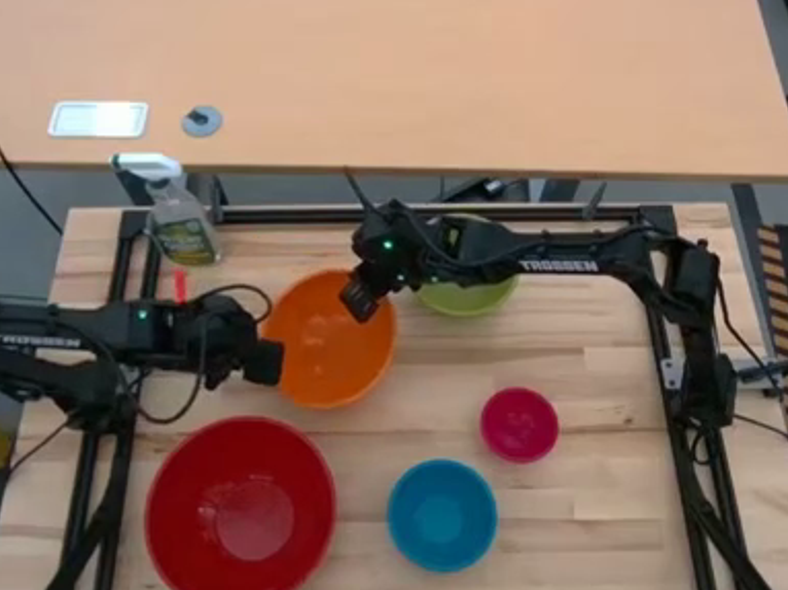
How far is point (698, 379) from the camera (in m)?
0.894
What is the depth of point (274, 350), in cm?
89.4
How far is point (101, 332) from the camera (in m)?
0.747
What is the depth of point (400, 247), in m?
0.823
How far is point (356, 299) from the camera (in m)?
0.897
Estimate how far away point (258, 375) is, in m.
0.894
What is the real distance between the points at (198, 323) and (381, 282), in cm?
26.5
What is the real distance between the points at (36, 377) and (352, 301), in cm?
41.9
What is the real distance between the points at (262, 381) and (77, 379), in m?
0.252
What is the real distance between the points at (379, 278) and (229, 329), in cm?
23.7
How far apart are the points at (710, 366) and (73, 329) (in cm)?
78.6
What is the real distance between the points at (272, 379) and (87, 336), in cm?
24.5
